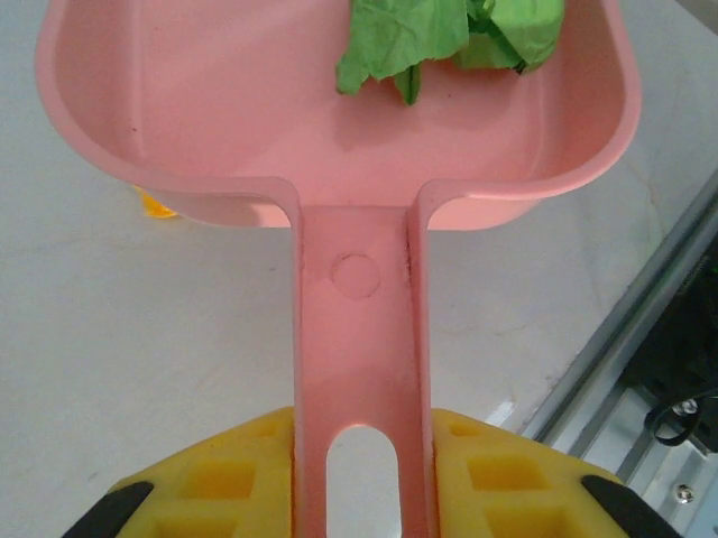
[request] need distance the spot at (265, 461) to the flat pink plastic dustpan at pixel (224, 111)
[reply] About 0.103 m.
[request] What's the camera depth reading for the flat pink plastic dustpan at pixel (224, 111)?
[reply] About 0.133 m.
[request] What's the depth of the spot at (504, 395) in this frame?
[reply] About 0.260 m.
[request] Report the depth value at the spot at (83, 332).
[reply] About 0.228 m.
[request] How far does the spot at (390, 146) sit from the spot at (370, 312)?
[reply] About 0.068 m.
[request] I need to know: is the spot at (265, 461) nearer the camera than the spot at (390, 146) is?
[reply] Yes.
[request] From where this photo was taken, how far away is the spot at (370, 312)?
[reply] About 0.086 m.
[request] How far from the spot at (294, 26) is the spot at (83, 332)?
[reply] About 0.188 m.
